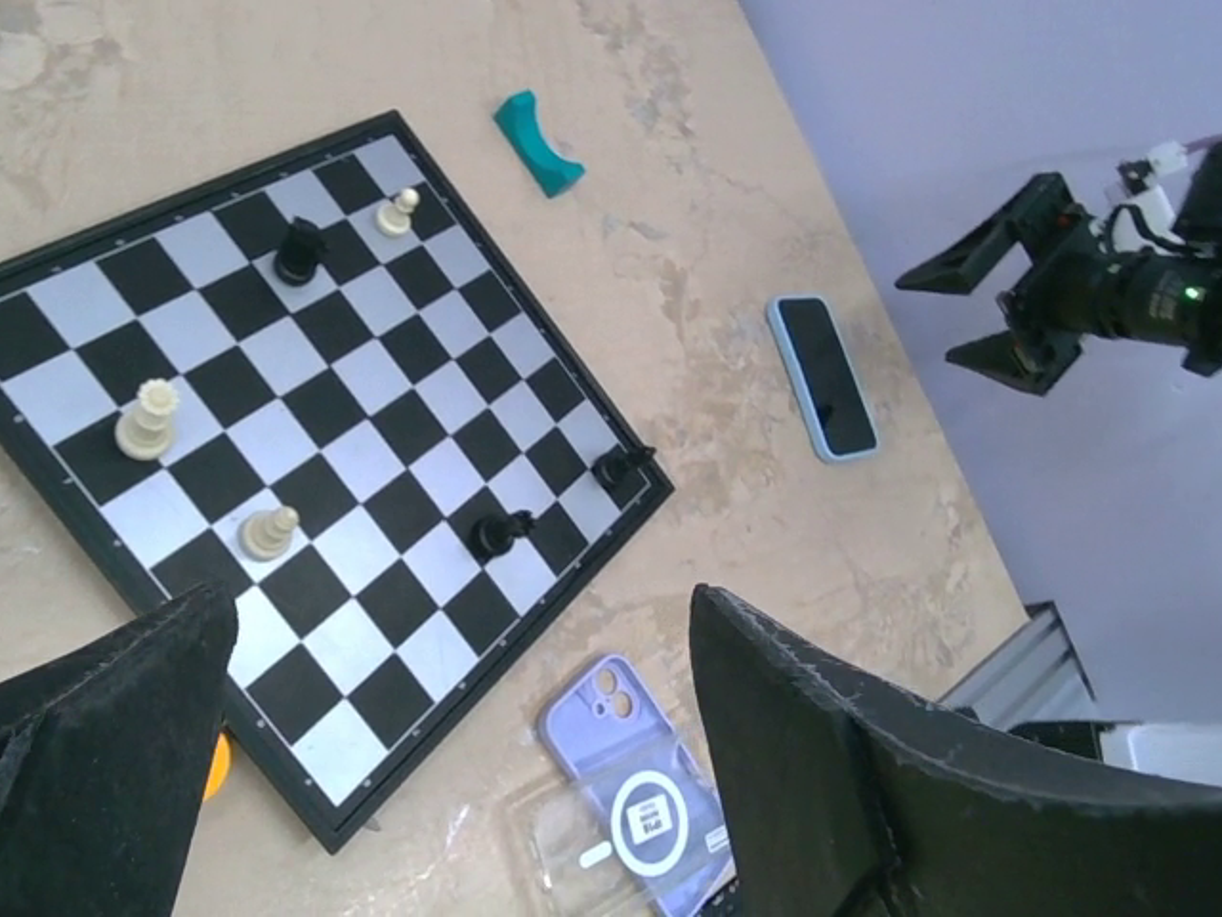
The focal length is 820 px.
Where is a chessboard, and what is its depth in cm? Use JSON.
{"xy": [394, 405], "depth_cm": 46.8}
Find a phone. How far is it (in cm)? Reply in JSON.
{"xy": [799, 314], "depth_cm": 72.3}
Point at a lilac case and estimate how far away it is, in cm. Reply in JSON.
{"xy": [590, 736], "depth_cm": 48.8}
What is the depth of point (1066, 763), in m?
0.073
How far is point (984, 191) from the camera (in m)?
0.747
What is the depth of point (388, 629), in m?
0.426
